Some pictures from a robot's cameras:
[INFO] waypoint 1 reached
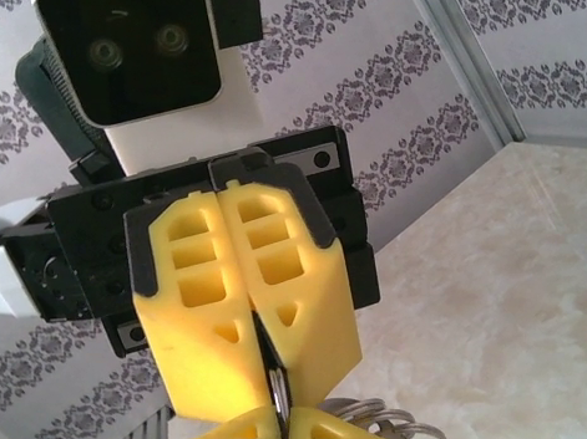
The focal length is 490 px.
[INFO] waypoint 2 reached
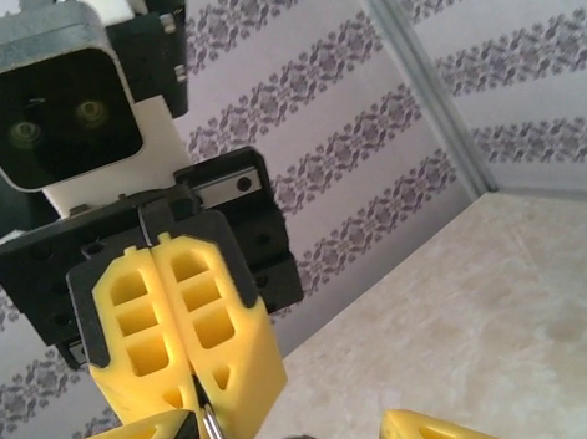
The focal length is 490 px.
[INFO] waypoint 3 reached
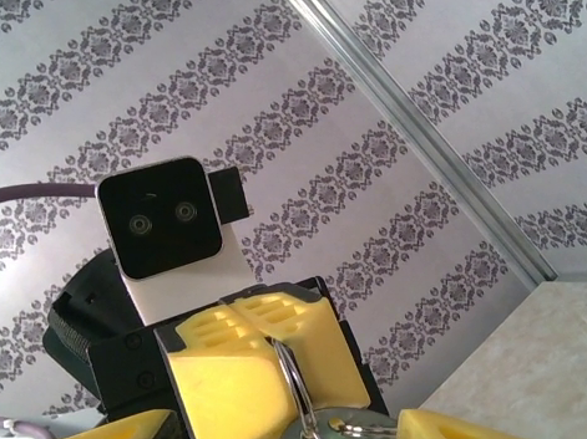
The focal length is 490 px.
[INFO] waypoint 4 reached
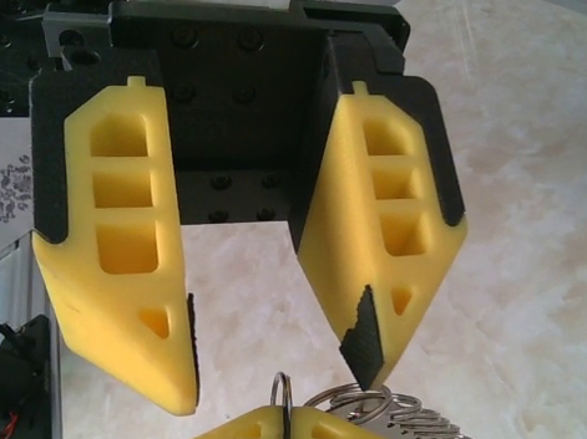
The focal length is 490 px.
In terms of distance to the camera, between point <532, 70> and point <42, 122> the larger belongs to point <532, 70>.
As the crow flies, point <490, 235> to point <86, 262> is 392 mm.
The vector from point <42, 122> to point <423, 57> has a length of 596 mm.
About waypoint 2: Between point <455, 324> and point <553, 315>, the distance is 118 mm.
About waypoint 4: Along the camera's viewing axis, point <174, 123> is 135 mm out.
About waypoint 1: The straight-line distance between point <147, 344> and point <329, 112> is 632 mm.
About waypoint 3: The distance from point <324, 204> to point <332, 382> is 683 mm.
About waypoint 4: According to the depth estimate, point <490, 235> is 420 mm from the camera.
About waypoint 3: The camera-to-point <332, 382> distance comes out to 124 mm.
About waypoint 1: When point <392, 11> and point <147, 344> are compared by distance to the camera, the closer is point <147, 344>.
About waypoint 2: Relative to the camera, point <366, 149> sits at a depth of 848 mm.
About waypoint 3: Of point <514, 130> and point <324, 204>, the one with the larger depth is point <324, 204>.
